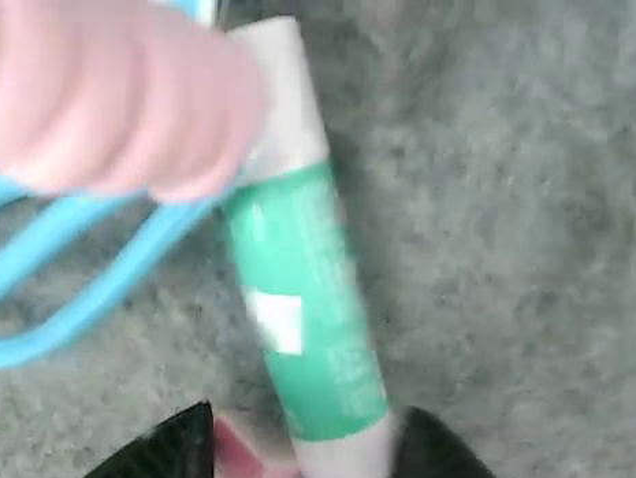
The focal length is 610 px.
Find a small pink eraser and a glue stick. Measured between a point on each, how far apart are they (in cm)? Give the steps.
Small pink eraser: at (252, 475), depth ~ 12.9 cm
Glue stick: at (292, 254), depth ~ 10.9 cm
Difference in the image plane ~ 4.5 cm
Depth difference = 12.9 - 10.9 = 2.0 cm
Straight-line distance = sqrt(difference in the image plane**2 + depth difference**2) = sqrt(4.5**2 + 2.0**2) = 4.9 cm
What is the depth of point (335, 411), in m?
0.119
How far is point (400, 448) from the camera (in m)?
0.124
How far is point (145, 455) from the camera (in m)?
0.113
